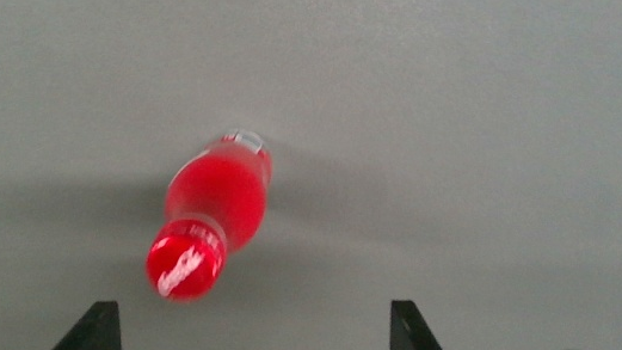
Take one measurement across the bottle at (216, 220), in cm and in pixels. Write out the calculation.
Physical size ≈ 4.2 cm
Edge pixels: (170, 183), (245, 244)
Size in pixels = √((245 - 170)² + (244 - 183)²) = 97 px
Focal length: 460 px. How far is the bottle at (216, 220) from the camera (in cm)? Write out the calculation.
Distance = focal length · physical size / size in pixels = 460 · 4.2 / 97 = 19.9 cm
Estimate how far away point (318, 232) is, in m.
0.341
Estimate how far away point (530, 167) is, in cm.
33.4
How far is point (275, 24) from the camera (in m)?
0.316
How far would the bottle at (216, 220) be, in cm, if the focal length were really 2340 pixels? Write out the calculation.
Distance = focal length · physical size / size in pixels = 2340 · 4.2 / 97 = 101.3 cm
